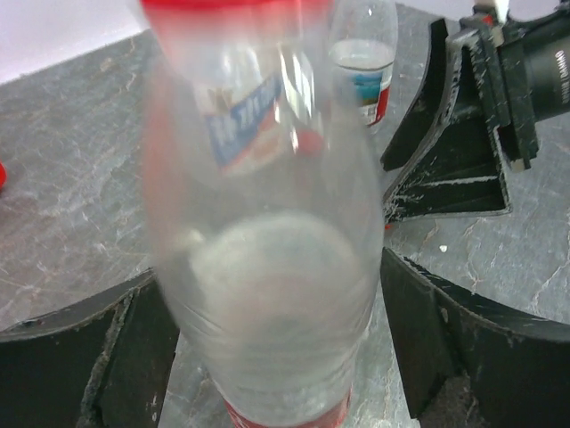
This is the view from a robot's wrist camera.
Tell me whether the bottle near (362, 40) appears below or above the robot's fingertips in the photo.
Above.
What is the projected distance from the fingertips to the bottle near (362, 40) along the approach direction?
Around 23.6 cm.
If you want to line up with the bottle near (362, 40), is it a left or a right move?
Right.
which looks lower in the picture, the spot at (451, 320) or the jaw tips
The spot at (451, 320).
